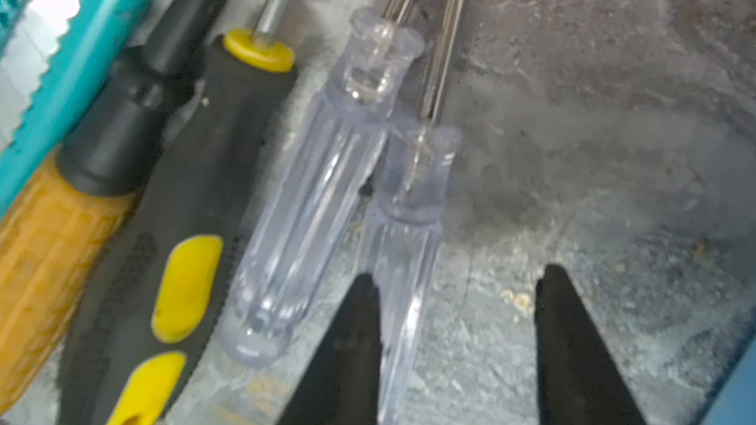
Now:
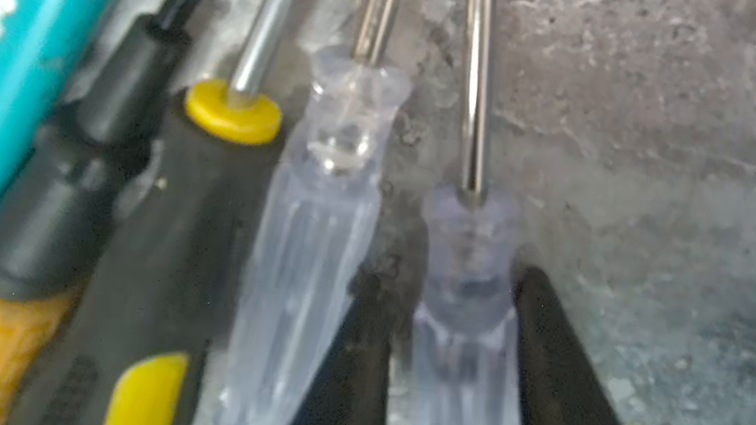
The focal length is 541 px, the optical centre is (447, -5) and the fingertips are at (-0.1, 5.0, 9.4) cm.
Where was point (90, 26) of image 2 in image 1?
out of view
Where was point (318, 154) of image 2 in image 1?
[348, 87]
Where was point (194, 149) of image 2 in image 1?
[231, 73]
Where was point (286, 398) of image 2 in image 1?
[299, 275]
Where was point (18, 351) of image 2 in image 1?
[93, 236]
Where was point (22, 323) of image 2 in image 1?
[98, 213]
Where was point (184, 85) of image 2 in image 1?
[220, 32]
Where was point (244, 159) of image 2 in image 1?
[267, 81]
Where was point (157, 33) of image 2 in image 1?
out of view
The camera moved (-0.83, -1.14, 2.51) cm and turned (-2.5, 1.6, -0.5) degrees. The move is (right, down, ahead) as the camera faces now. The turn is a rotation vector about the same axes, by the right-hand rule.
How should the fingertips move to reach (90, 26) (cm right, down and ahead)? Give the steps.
In image 1: out of view, so can't triangulate
Depth by eye ≈ 8.3 cm
Right of the camera = (x − centre x) × depth / focal length = (90 − 447) × 8.3 / 541 = -5.5 cm
Down from the camera = (y − centre y) × depth / focal length = (26 − (-5)) × 8.3 / 541 = 0.5 cm
From the fingertips = (right, down, depth) − fingertips = (-5.5, 0.5, 8.3) − (-0.1, 5.0, 9.4) = (-5.4, -4.5, -1.1) cm
Would closing now pinch that exact spot? no
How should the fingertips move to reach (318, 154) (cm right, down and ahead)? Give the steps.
In image 1: (348, 87)
Lens distortion: small
Corrected for the turn = (348, 87) rotated by (2.5, -1.6, 0.5) degrees = (332, 62)
Disparity in y = 62 − 154 = -92 px
Pixels from centre = 62 − (-5) = 67 px
Depth = (focal length × move down − pixels from centre × move ahead) / disparity = (541 × (-1.14) − 67 × 2.51) / (-92) = (-616.74 − 168.17) / (-92) = -784.91 / (-92) = 8.5 cm
Right of the camera = (x − centre x) × depth / focal length = (318 − 447) × 8.5 / 541 = -2.0 cm
Down from the camera = (y − centre y) × depth / focal length = (154 − (-5)) × 8.5 / 541 = 2.5 cm
From the fingertips = (right, down, depth) − fingertips = (-2.0, 2.5, 8.5) − (-0.1, 5.0, 9.4) = (-1.9, -2.5, -0.9) cm
Would closing now pinch that exact spot? no
